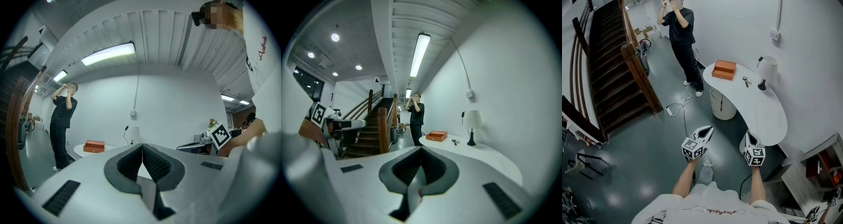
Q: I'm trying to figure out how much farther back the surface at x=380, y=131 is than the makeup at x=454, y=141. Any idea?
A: Approximately 0.51 m
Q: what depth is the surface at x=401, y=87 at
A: Approximately 3.23 m
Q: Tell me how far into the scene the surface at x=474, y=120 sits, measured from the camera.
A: Approximately 0.52 m
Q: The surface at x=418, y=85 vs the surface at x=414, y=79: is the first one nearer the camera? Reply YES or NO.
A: NO
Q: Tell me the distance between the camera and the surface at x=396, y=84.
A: Approximately 2.43 m
